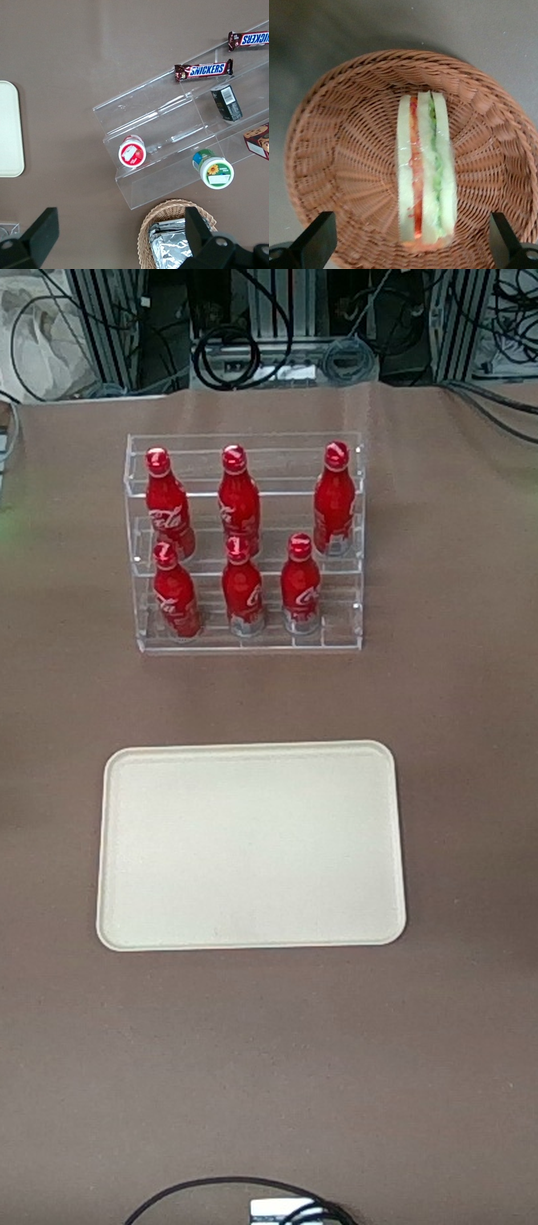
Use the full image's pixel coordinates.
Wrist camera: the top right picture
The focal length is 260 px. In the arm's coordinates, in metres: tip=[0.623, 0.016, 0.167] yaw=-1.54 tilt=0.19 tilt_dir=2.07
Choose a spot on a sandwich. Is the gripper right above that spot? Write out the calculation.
Sandwich: at (424, 169)
Going straight down, the gripper lands at: (432, 175)
Offset right in the picture ≈ -0.008 m
Offset up in the picture ≈ 0.003 m
Picture right, in the arm's axes = (cos(yaw), sin(yaw)) = (cos(-1.54), sin(-1.54)) = (0.031, -1.000)
Picture up, in the arm's axes = (-sin(yaw), cos(yaw)) = (1.000, 0.031)
Move = offset right · picture right + offset up · picture up = -0.008 · (0.031, -1.000) + 0.003 · (1.000, 0.031) = (0.003, 0.008) m
Target = tip + move = (0.623, 0.016) + (0.003, 0.008) = (0.626, 0.024) m
Length of the move = √(0.003² + 0.008²) = 0.009 m
Lined up (within 0.02 m)? 0.009 < 0.02, so yes
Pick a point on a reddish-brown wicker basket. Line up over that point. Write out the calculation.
Reddish-brown wicker basket: at (318, 149)
Going straight down, the gripper lands at: (432, 175)
Offset right in the picture ≈ -0.153 m
Offset up in the picture ≈ -0.007 m (measured parallel to the ground, though from here the point appears above the landing spot)
Picture right, in the arm's axes = (cos(yaw), sin(yaw)) = (cos(-1.54), sin(-1.54)) = (0.031, -1.000)
Picture up, in the arm's axes = (-sin(yaw), cos(yaw)) = (1.000, 0.031)
Move = offset right · picture right + offset up · picture up = -0.153 · (0.031, -1.000) + (-0.007) · (1.000, 0.031) = (-0.012, 0.153) m
Target = tip + move = (0.623, 0.016) + (-0.012, 0.153) = (0.611, 0.169) m
Length of the move = √((-0.012)² + 0.153²) = 0.153 m
Lined up before moving (within 0.02 m)? 0.153 ≥ 0.02, so no
